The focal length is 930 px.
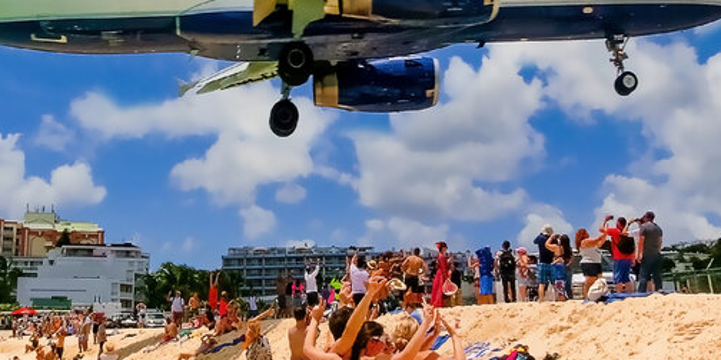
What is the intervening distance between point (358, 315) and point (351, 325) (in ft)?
0.29

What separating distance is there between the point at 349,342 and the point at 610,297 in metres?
9.43

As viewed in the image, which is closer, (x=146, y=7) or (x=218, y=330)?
(x=146, y=7)

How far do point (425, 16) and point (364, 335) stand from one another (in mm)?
11686

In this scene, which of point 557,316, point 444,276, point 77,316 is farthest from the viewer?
point 77,316

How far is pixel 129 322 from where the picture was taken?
68.4 metres

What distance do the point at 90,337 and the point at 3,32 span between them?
28385mm

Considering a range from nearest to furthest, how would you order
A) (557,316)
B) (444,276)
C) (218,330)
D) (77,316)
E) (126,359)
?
(557,316) → (444,276) → (218,330) → (126,359) → (77,316)

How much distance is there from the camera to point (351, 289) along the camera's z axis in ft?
54.4

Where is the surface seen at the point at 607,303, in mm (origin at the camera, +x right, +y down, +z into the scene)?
(3410, 1706, 13658)

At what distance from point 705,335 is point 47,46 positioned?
49.9 feet

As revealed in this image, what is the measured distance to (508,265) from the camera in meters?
19.2

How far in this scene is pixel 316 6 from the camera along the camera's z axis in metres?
17.9

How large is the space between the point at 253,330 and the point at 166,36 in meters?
7.89

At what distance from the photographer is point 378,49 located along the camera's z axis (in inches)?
776

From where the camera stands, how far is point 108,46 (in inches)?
798

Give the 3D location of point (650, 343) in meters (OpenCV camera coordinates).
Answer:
(3.33, 1.88, 11.45)

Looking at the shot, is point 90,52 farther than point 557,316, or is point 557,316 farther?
point 90,52

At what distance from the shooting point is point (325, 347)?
6.09 meters

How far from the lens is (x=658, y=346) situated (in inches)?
434

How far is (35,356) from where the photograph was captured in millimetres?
44971

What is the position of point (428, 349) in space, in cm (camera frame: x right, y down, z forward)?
(40, 103, 587)
